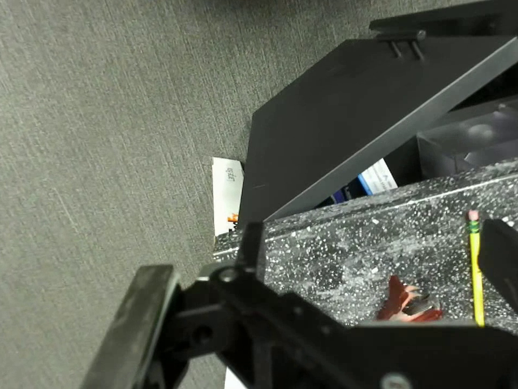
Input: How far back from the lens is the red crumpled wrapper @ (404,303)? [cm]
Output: Approximately 35.4 centimeters.
